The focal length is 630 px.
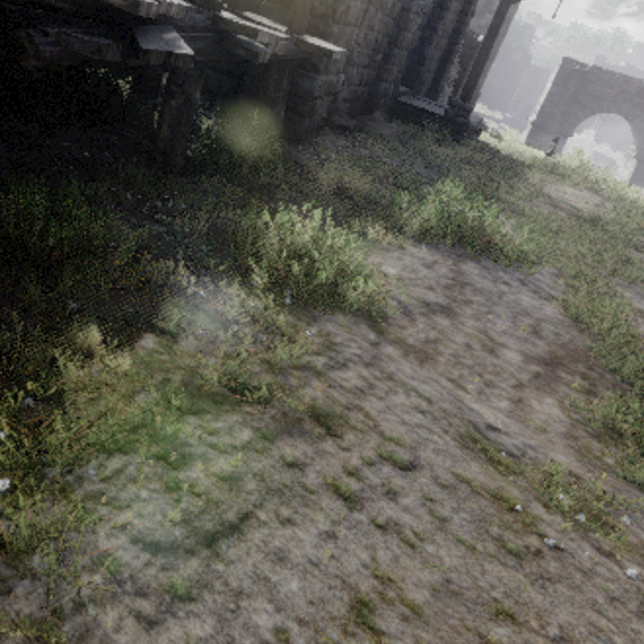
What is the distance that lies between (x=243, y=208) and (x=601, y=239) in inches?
279

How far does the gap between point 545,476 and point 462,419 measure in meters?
0.56

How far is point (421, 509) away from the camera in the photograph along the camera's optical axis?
3596 millimetres

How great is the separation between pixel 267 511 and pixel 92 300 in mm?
2050

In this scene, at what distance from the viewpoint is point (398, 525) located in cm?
343

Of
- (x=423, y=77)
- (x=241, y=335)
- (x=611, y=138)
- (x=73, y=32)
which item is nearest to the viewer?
(x=241, y=335)

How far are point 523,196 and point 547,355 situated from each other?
729 cm

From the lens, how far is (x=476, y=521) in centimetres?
370

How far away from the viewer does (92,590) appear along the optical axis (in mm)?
2474

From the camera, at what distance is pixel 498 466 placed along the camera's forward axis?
4.22 metres

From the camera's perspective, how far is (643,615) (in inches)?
141

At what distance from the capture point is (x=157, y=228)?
5765mm

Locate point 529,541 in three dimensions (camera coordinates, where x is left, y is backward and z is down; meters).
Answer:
(-1.05, -3.74, 1.09)

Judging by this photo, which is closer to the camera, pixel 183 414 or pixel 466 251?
pixel 183 414

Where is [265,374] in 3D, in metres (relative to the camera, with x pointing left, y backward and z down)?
(0.38, -4.06, 0.31)

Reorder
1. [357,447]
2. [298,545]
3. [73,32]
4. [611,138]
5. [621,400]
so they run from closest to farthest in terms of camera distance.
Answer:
[298,545] < [357,447] < [73,32] < [621,400] < [611,138]

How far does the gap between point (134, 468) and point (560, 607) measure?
2.10 meters

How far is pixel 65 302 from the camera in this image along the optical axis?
419 centimetres

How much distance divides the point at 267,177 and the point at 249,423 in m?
4.73

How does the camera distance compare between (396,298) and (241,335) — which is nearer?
(241,335)

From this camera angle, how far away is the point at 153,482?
299 cm

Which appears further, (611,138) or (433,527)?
(611,138)

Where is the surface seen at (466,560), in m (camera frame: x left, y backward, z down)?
(-0.66, -3.43, 1.11)
